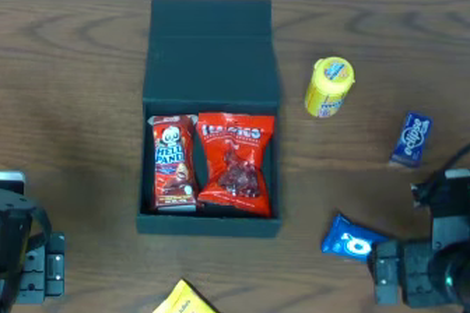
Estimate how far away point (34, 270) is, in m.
0.62
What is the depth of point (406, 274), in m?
0.62
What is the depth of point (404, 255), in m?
0.62
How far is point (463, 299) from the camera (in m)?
0.57
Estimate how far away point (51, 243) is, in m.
0.65
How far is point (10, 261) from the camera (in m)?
0.52
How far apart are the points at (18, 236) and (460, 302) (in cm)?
39.7
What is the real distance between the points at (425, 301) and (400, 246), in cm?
5.8
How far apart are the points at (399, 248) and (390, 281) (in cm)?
3.5
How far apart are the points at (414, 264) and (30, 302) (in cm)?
38.0
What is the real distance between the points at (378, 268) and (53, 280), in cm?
32.9
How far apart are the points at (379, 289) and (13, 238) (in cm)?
37.3
